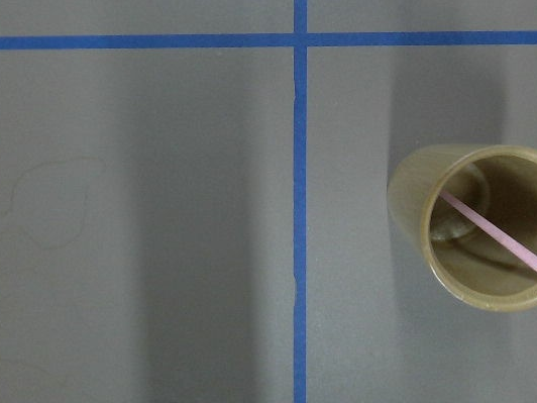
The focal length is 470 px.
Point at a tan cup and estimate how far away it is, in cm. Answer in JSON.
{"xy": [520, 188], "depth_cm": 29.0}
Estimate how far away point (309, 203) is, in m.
0.36
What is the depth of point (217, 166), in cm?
36.1
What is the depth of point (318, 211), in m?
0.36
